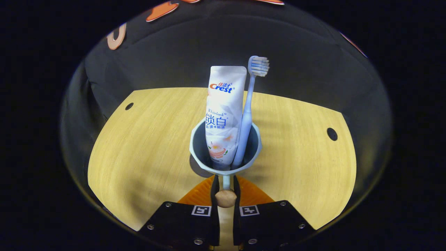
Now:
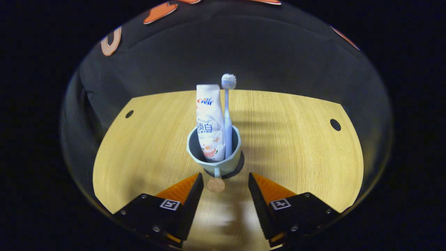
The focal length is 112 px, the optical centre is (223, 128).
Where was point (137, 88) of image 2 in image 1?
[139, 82]
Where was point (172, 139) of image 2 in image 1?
[166, 135]
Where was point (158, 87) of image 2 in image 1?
[157, 81]
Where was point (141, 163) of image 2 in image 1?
[133, 157]
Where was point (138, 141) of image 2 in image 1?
[131, 134]
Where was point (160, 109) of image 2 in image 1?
[157, 103]
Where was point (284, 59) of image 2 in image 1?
[287, 62]
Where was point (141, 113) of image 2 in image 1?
[140, 106]
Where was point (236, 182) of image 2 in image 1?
hidden
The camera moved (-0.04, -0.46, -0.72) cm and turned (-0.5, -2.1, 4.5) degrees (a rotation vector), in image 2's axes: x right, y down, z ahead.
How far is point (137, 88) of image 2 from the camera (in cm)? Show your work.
Same point in image 1: (139, 82)
Lens distortion: too large to triangulate
Estimated depth ≈ 38.8 cm
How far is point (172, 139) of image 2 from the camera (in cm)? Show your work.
Same point in image 1: (166, 135)
Lens distortion: too large to triangulate
Estimated depth ≈ 27.2 cm
